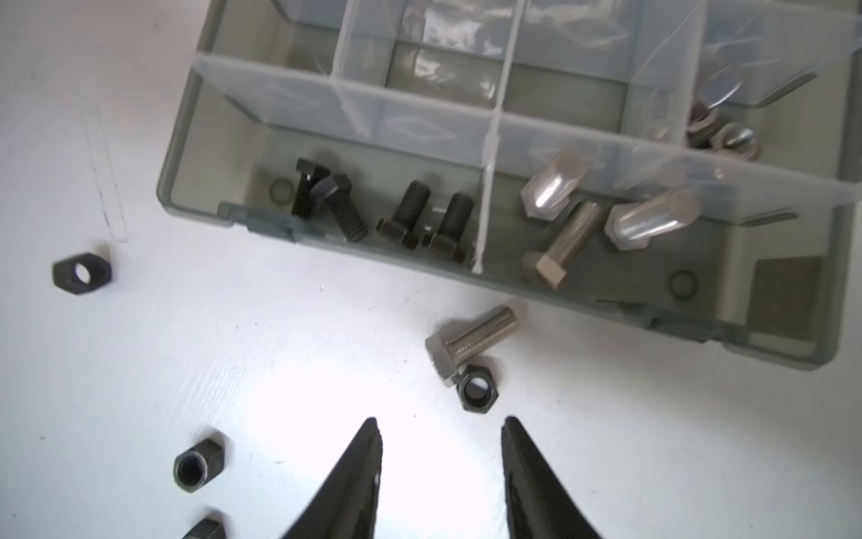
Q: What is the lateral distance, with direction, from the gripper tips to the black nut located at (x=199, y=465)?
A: 13.6 centimeters left
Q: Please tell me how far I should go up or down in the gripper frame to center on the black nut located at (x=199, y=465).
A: 8.2 centimeters down
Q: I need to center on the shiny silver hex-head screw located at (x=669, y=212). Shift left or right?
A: right
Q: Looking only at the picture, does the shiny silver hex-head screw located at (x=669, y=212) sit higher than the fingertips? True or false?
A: true
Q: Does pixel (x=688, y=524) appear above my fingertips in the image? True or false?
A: false
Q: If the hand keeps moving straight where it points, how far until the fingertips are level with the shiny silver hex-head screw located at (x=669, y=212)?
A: 6.4 centimeters
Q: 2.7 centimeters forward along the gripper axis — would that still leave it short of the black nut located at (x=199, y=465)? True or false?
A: true
